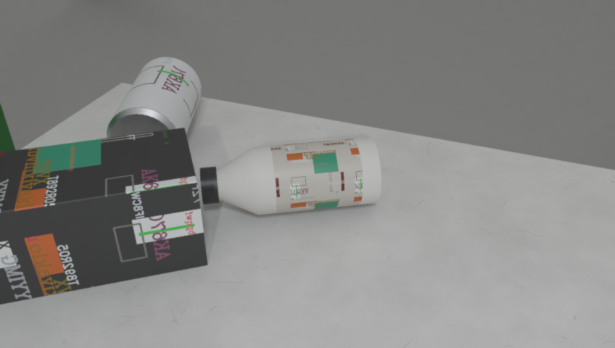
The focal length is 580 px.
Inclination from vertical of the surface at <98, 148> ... 90 deg
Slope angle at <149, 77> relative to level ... 11 deg
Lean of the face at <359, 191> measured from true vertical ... 2 deg
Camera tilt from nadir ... 56 deg
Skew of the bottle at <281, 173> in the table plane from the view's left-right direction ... 10 deg
